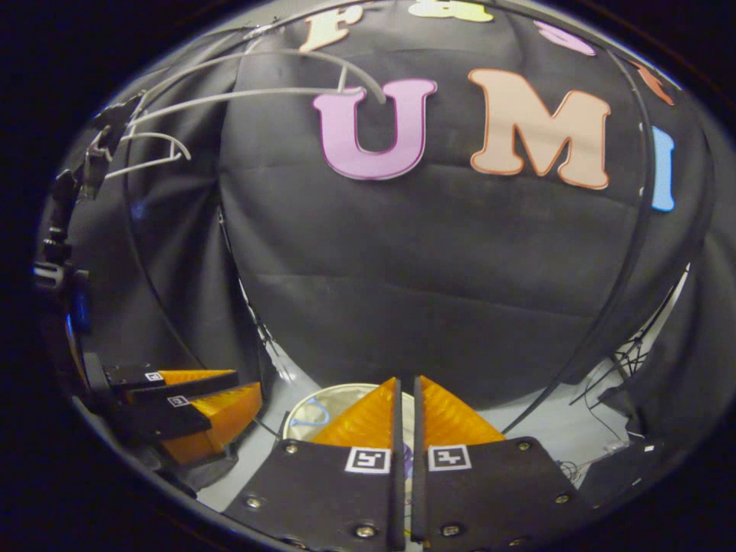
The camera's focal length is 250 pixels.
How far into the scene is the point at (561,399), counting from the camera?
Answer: Relative to the camera, the point at (561,399) sits at a depth of 75.9 centimeters.
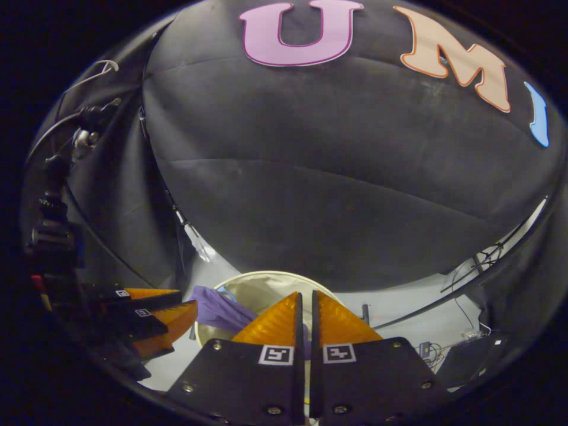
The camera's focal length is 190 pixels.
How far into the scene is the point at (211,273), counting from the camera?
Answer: Relative to the camera, the point at (211,273) sits at a depth of 105.6 centimeters.
